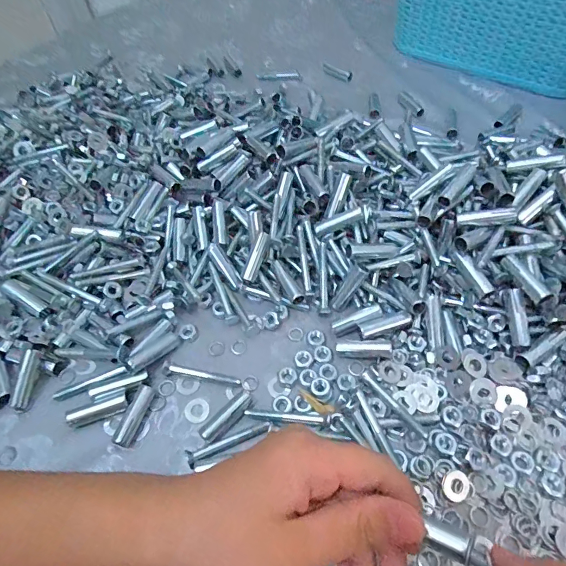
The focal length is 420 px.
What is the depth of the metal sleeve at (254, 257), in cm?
33.2
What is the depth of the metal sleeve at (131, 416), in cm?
27.8
